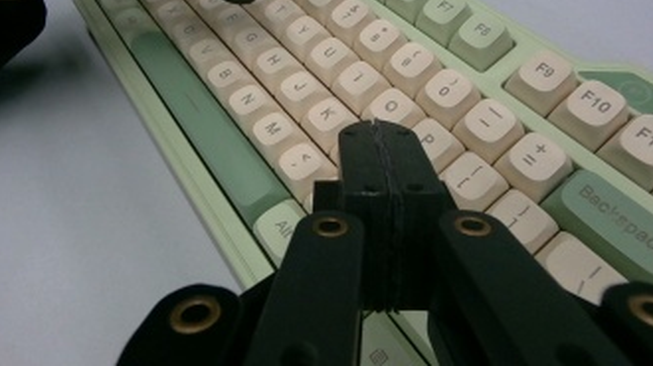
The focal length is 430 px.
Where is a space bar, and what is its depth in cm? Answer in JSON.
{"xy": [256, 192], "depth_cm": 14.6}
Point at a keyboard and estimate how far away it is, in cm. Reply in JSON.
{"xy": [572, 147], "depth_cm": 14.1}
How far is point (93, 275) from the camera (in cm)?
16.8
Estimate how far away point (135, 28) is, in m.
0.212
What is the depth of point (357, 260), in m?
0.060
